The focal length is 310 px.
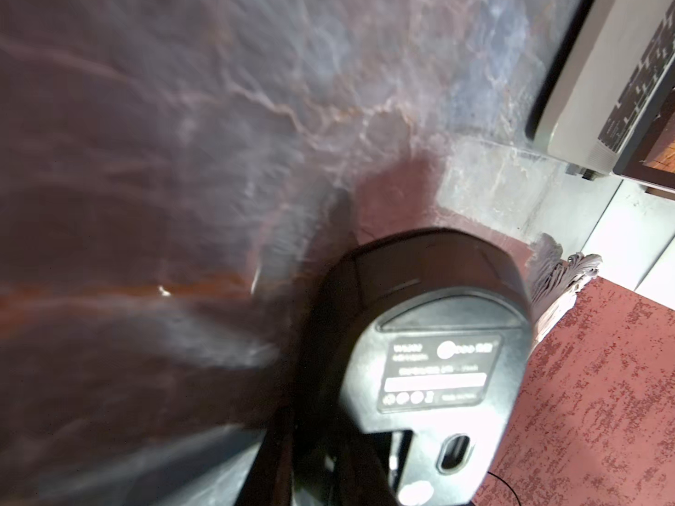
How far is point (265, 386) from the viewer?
8.2 centimetres

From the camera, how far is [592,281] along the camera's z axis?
645mm

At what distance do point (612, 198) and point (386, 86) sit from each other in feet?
1.847

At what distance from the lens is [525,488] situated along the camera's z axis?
637 millimetres

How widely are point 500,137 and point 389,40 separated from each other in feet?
0.242

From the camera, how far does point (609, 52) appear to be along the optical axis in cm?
12.4

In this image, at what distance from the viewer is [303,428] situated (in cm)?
7.8

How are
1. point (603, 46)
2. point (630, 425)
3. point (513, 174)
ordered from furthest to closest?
1. point (630, 425)
2. point (513, 174)
3. point (603, 46)

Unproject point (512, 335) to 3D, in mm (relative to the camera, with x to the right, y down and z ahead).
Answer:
(41, 18, 76)

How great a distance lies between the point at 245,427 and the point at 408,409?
44mm

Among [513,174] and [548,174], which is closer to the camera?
[513,174]

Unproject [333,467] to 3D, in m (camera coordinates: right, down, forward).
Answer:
(-0.001, 0.050, 0.079)

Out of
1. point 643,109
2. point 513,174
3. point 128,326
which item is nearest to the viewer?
point 128,326

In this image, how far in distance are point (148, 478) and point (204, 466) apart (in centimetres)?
1.5

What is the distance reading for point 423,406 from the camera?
0.077 metres

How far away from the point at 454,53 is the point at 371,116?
29 millimetres

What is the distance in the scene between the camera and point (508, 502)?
646mm

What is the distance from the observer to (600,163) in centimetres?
22.7

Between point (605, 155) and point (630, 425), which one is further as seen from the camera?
point (630, 425)

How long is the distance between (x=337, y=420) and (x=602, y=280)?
0.760 m

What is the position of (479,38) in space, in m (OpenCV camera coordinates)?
(0.035, -0.051, 0.080)

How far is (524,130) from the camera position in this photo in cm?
12.8

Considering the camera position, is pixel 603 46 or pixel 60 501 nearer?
pixel 60 501
